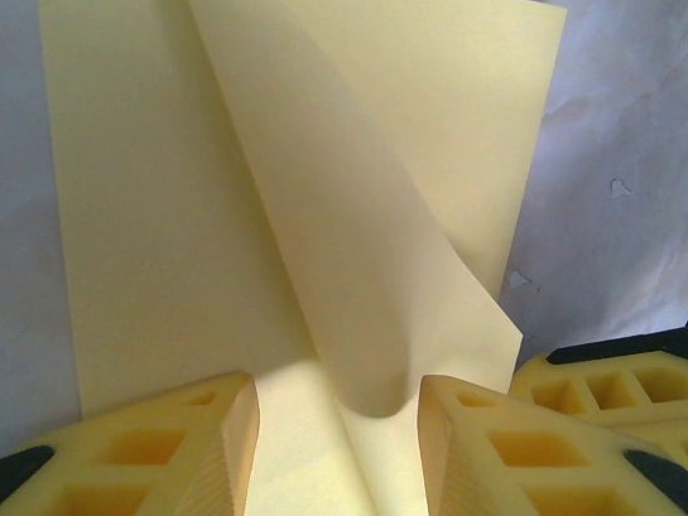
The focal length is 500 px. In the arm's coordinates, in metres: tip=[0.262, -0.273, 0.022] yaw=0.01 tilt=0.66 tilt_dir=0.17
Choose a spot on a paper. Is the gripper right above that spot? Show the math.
Paper: pixel (183, 281)
Going straight down, the gripper lands at: (307, 373)
Gap right in the picture ≈ -0.023 m
Gap up in the picture ≈ 0.028 m
Picture right, in the arm's axes = (cos(yaw), sin(yaw)) = (cos(0.01), sin(0.01)) = (1.000, 0.010)
Picture up, in the arm's axes = (-sin(yaw), cos(yaw)) = (-0.010, 1.000)
Move = gap right × picture right + gap up × picture up = -0.023 × (1.000, 0.010) + 0.028 × (-0.010, 1.000) = (-0.023, 0.028) m
Goal = tip + move = (0.262, -0.273) + (-0.023, 0.028) = (0.239, -0.245) m
Length of the move = √((-0.023)² + 0.028²) = 0.036 m
Lined up (within 0.02 m)? 0.036 ≥ 0.02, so no
